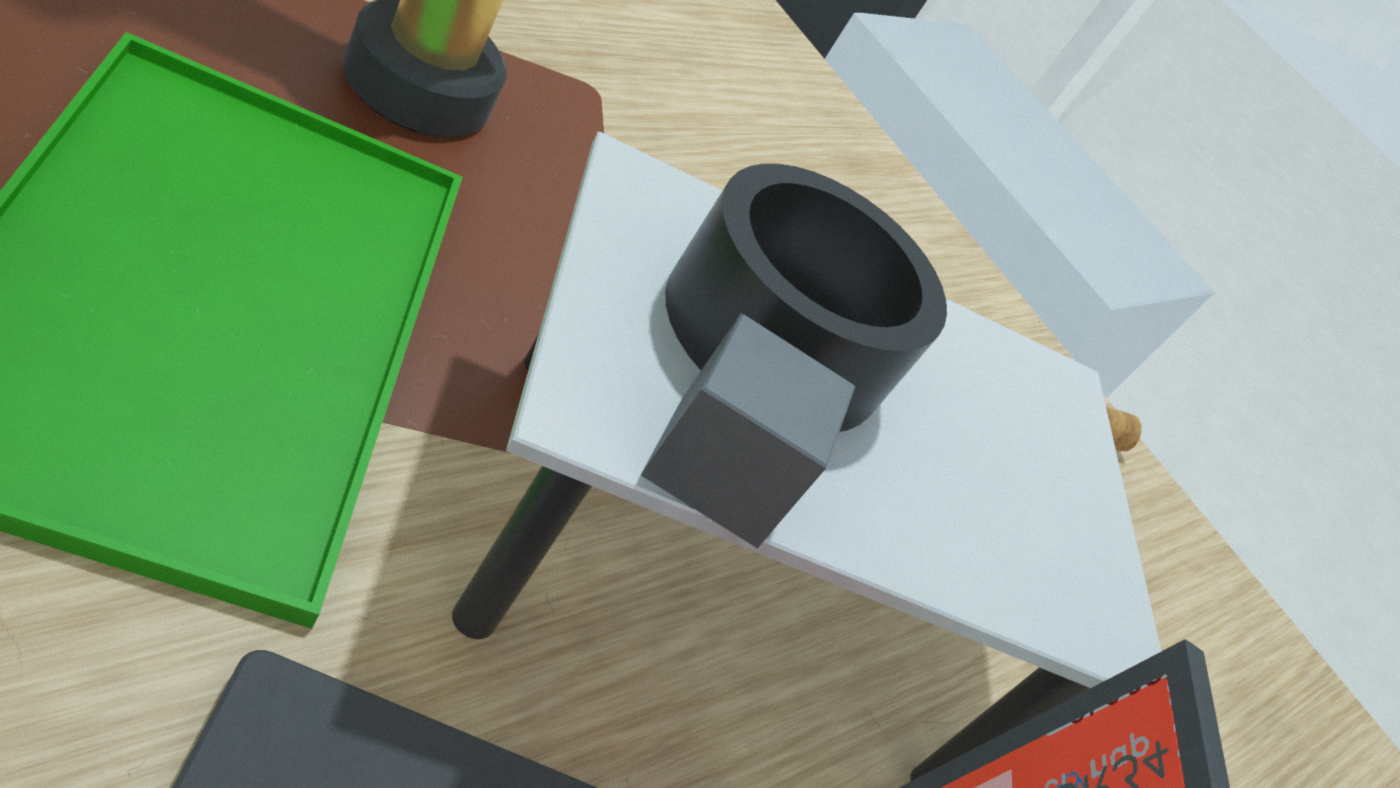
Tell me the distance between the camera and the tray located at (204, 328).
Approx. 0.532 m
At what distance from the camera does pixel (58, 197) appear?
Approx. 0.542 m
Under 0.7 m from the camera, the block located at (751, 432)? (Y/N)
Y
